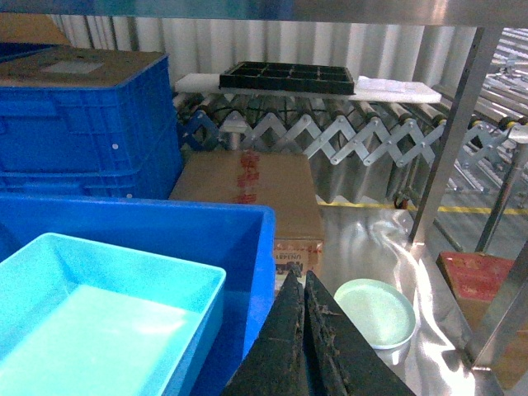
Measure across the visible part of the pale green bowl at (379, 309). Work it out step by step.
Physical size ≈ 18.1 cm
Endpoints: (355, 279), (405, 342)
Apparent size = √((405 − 355)² + (342 − 279)²) = 80 px
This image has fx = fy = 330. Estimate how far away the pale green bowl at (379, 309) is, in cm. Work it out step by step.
Distance = focal length × physical size ÷ apparent size = 330 × 18.1 ÷ 80 = 74.7 cm
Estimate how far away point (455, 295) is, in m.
0.911
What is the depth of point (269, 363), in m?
0.065
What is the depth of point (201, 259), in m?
0.542
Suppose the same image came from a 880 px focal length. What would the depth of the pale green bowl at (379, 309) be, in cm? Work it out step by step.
Distance = focal length × physical size ÷ apparent size = 880 × 18.1 ÷ 80 = 199.1 cm
